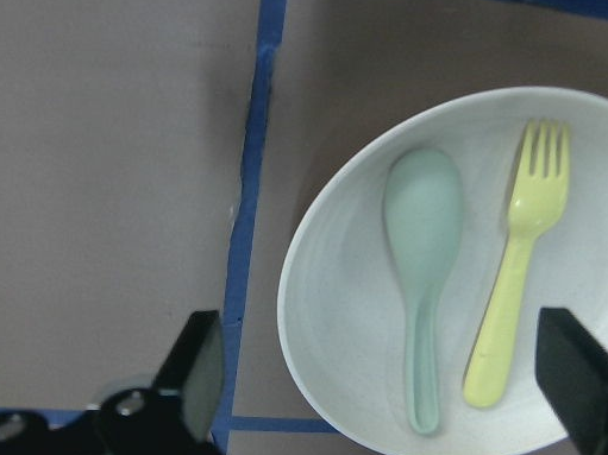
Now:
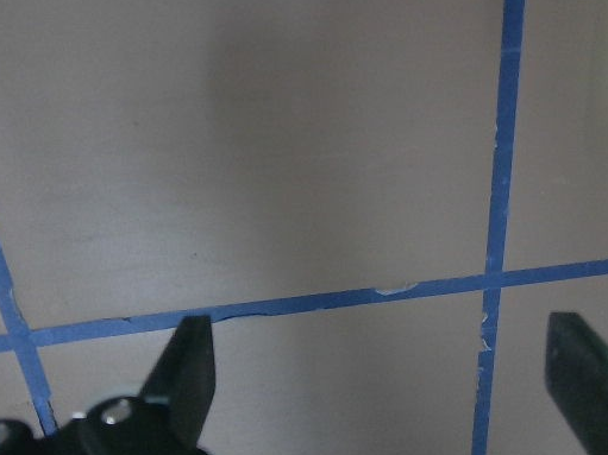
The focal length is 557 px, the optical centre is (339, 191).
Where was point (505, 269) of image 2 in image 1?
out of view
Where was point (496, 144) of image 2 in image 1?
out of view
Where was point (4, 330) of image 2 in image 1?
out of view
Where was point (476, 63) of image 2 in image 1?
out of view
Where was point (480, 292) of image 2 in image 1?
out of view
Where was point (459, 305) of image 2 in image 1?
out of view
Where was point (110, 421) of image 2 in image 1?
on the gripper
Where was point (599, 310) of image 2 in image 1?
out of view
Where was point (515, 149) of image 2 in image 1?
out of view
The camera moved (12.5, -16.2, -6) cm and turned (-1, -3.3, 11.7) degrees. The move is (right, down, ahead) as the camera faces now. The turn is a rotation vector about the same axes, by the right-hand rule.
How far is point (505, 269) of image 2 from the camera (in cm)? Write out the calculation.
Match in image 1: out of view, so can't triangulate
Depth ≈ 29.5 cm
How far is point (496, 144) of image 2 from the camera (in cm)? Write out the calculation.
Match in image 1: out of view, so can't triangulate
Depth ≈ 26.6 cm
